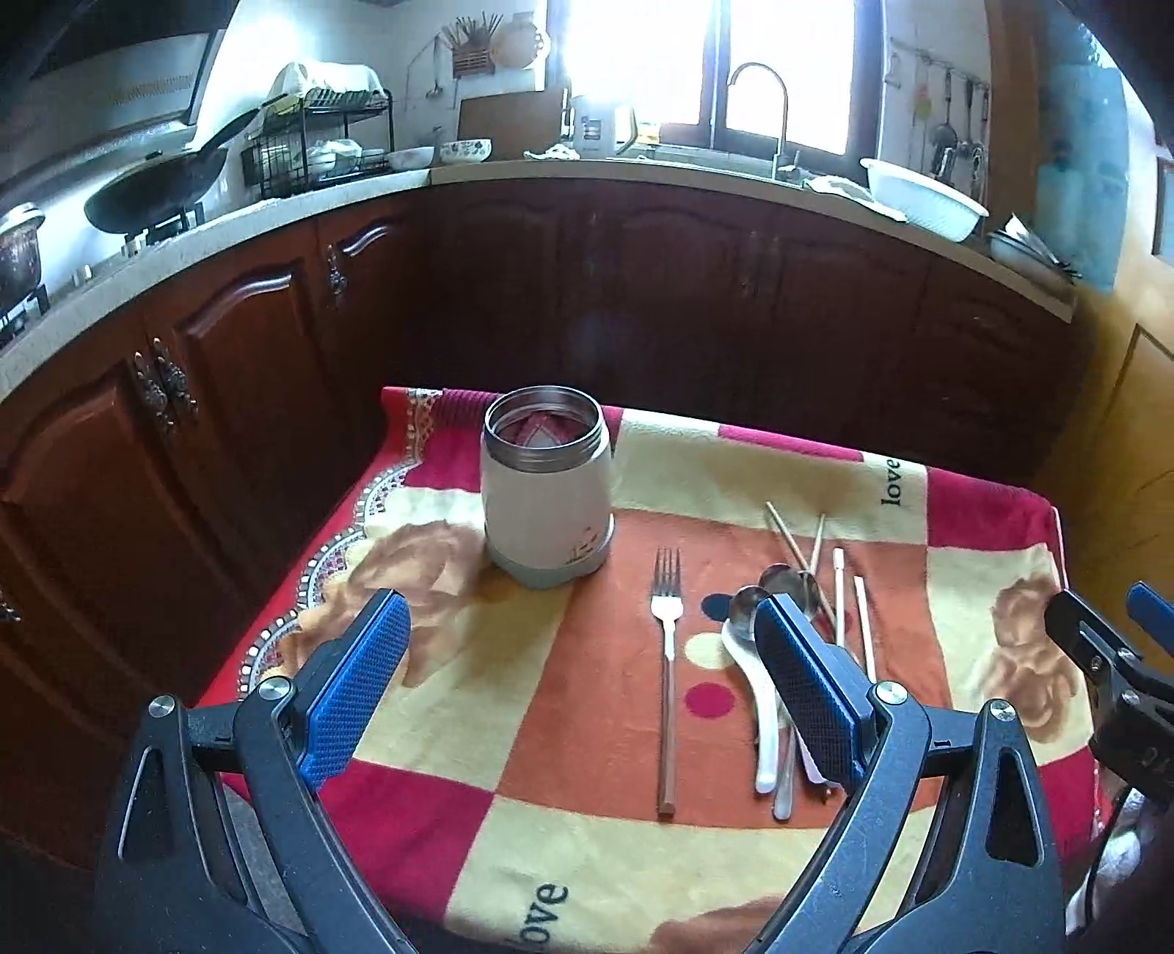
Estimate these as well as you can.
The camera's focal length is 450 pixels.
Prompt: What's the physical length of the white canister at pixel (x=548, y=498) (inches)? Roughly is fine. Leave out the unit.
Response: 6

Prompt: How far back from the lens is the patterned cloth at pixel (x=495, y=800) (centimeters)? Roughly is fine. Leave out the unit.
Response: 22

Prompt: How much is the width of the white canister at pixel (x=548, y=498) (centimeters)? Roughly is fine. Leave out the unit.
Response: 9

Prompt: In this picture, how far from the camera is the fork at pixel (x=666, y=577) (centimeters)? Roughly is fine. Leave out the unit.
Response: 36

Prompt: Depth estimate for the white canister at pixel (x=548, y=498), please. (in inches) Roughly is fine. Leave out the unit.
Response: 12

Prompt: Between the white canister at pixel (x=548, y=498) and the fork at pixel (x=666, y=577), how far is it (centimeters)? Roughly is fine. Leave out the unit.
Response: 13

